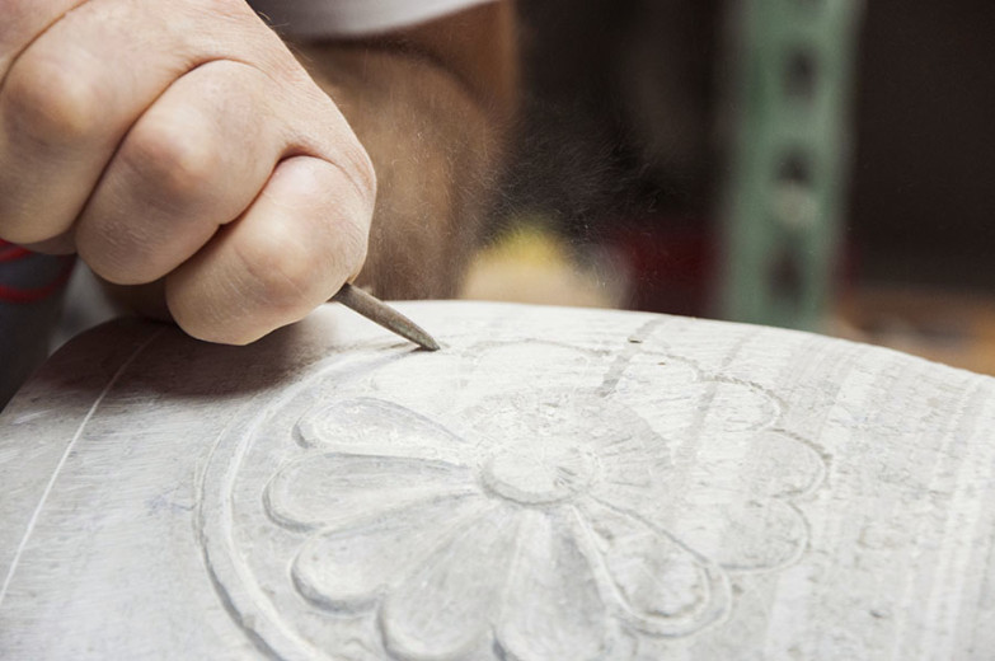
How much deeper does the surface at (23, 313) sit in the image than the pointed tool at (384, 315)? 8.1 cm.
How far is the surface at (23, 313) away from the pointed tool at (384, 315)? 13.9 cm.
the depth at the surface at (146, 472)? 28.6 cm.
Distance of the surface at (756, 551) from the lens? 26.0 cm.
